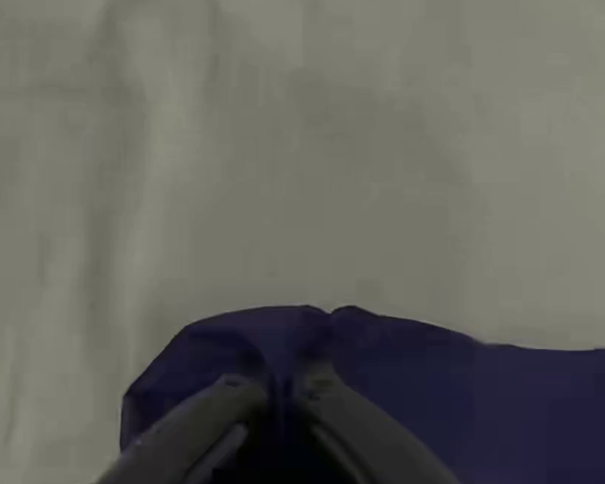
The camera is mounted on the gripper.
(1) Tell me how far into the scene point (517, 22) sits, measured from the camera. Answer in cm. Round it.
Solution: 20 cm.
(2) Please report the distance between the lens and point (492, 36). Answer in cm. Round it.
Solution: 19 cm.
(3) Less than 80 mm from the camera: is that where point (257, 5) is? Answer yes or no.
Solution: No.
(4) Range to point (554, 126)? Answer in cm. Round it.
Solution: 19 cm.
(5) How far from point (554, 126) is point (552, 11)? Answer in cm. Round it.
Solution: 10 cm.
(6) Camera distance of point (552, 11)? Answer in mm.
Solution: 216 mm.
